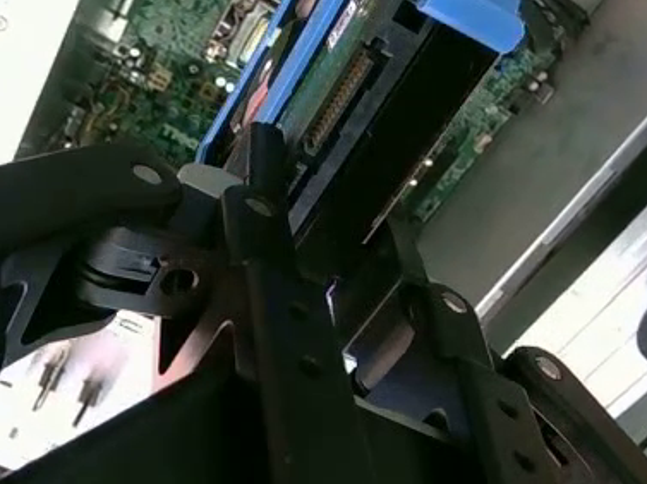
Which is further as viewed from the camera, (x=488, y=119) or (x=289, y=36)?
(x=488, y=119)

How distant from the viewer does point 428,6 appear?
12.0 cm

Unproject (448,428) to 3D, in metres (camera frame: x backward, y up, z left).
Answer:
(-0.099, -0.027, -0.018)

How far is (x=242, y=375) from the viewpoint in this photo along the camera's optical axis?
83mm

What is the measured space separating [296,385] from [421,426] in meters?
0.025

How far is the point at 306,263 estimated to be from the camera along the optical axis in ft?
0.473

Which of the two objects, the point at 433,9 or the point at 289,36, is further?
the point at 289,36

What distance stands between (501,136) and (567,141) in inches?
3.02

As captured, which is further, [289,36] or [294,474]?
[289,36]

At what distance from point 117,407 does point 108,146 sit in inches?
20.87

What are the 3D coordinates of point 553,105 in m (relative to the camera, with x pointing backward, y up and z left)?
(-0.419, 0.082, -0.137)

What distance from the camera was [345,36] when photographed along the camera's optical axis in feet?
0.465

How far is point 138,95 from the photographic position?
1.431 feet

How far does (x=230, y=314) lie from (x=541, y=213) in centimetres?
30.5

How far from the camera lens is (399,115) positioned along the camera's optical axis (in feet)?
0.438

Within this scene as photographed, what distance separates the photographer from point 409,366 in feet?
0.390

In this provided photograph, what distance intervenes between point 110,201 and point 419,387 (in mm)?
57

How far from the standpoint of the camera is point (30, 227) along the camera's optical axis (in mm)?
85

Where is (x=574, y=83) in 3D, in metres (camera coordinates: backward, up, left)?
(-0.412, 0.094, -0.147)

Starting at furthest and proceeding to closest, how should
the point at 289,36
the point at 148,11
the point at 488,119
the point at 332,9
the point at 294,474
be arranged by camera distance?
the point at 488,119, the point at 148,11, the point at 289,36, the point at 332,9, the point at 294,474

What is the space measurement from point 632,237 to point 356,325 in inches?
17.79

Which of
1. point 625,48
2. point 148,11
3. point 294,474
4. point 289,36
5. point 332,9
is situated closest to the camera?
point 294,474

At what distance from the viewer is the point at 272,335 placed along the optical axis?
0.085m
